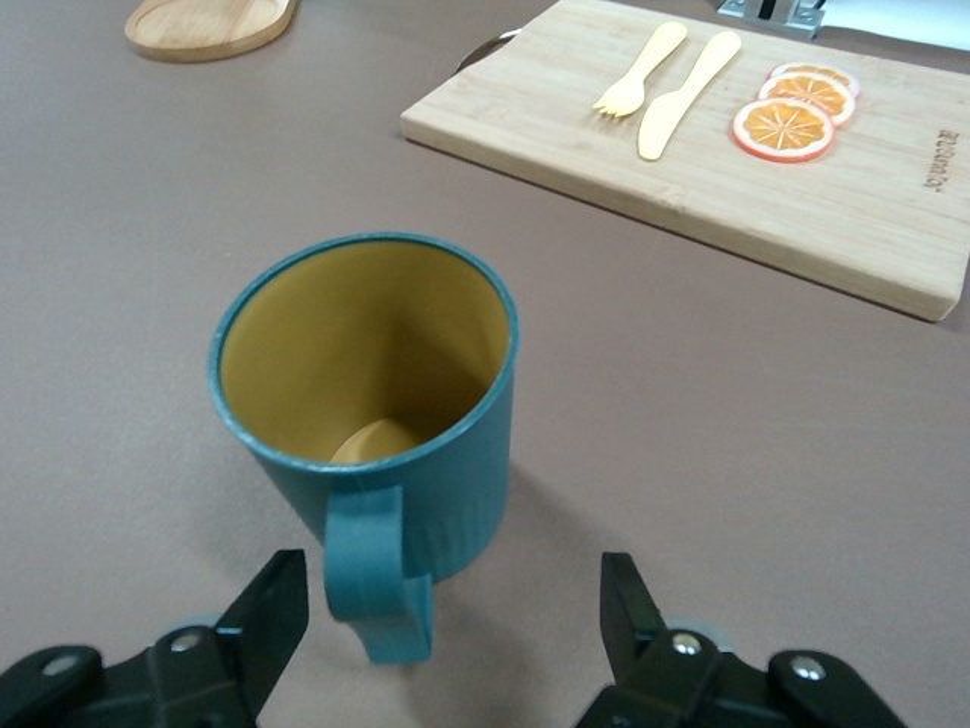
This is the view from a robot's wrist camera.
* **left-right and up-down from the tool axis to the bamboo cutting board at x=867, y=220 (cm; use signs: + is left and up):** (-20.9, 12.8)
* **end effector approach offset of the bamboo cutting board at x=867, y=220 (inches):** 6.1
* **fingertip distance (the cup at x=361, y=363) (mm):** 98
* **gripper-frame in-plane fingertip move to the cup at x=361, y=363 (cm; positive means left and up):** (3.9, 5.9)
